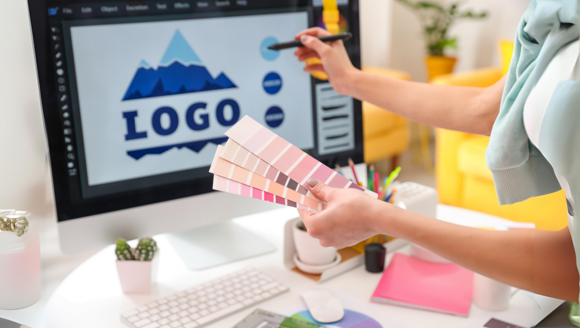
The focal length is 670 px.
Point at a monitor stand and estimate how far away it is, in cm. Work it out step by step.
Location: (217, 245)
Endpoints: (173, 246), (273, 245)
Apparent size = sqrt((273 - 173)**2 + (246 - 245)**2) = 100 px
True size ~ 19.0 cm
Distance = focal length * true size / apparent size = 670 * 19.0 / 100 = 127.3 cm
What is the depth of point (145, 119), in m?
1.12
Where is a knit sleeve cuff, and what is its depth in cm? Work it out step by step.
Location: (525, 181)
Endpoints: (495, 188), (554, 173)
Apparent size = sqrt((554 - 495)**2 + (188 - 173)**2) = 61 px
True size ~ 7.9 cm
Distance = focal length * true size / apparent size = 670 * 7.9 / 61 = 86.8 cm
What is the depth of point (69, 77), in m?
1.05
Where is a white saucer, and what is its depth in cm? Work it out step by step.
Location: (315, 267)
Endpoints: (296, 265), (341, 260)
Apparent size = sqrt((341 - 296)**2 + (265 - 260)**2) = 45 px
True size ~ 8.0 cm
Distance = focal length * true size / apparent size = 670 * 8.0 / 45 = 119.1 cm
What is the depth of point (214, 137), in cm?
118.6
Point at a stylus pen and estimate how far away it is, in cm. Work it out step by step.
Location: (320, 38)
Endpoints: (268, 48), (352, 34)
Apparent size = sqrt((352 - 268)**2 + (48 - 34)**2) = 85 px
True size ~ 15.5 cm
Distance = focal length * true size / apparent size = 670 * 15.5 / 85 = 122.2 cm
